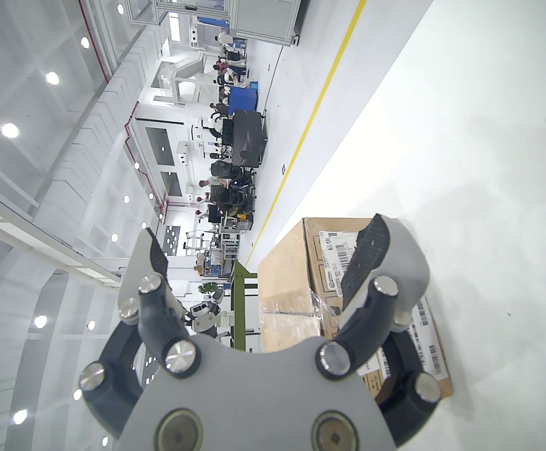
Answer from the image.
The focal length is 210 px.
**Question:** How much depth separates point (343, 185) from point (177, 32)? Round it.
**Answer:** by 5.2 m

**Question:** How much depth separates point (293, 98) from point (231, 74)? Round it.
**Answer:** by 2.5 m

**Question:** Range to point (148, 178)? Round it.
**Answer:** It's 6.6 m away.

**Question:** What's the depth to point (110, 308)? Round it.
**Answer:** About 5.3 m from the camera.

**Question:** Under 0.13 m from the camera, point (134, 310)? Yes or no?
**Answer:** yes

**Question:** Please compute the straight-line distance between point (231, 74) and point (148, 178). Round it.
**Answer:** The distance is about 4.1 m.

